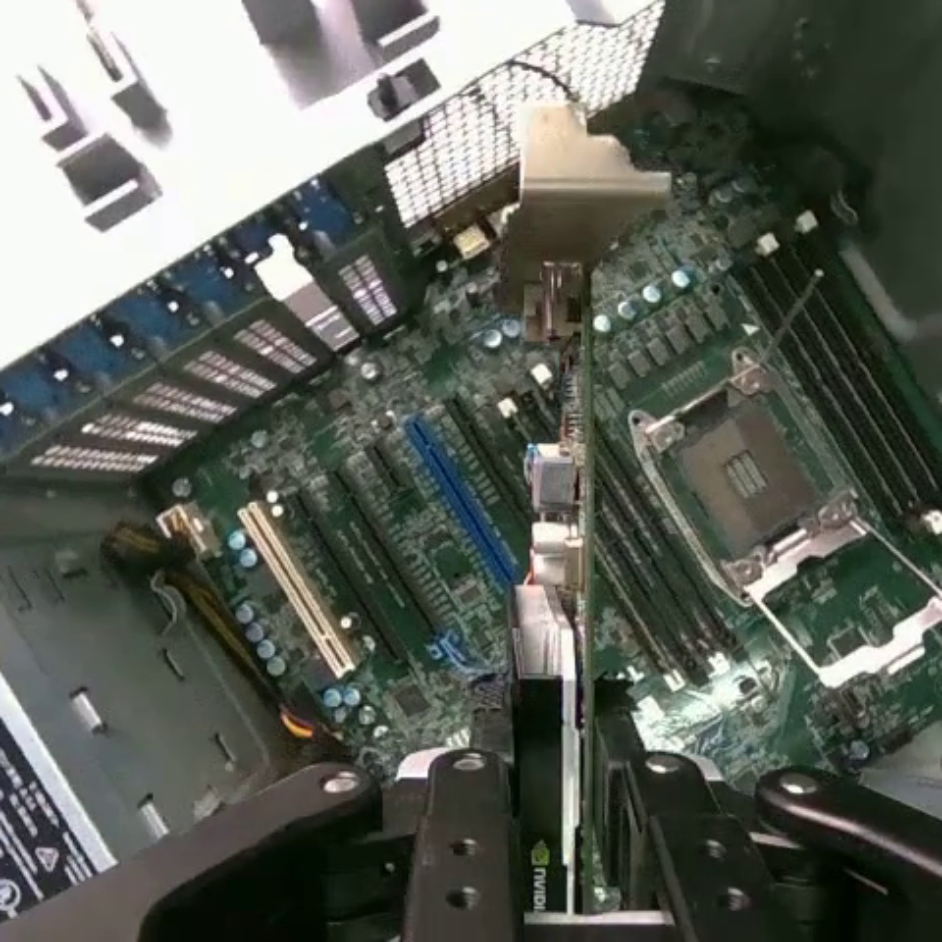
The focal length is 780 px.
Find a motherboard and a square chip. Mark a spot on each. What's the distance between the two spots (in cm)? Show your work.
Motherboard: pixel (758, 420), depth ≈ 35.0 cm
Square chip: pixel (736, 462), depth ≈ 35.2 cm
Difference in the image plane ≈ 2.1 cm
Depth difference = 35.2 - 35.0 = 0.2 cm
Straight-line distance = sqrt(difference in the image plane^2 + depth difference^2) = sqrt(2.1^2 + 0.2^2) = 2.1 cm
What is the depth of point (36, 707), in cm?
21.0
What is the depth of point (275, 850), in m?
0.086
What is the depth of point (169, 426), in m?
0.309
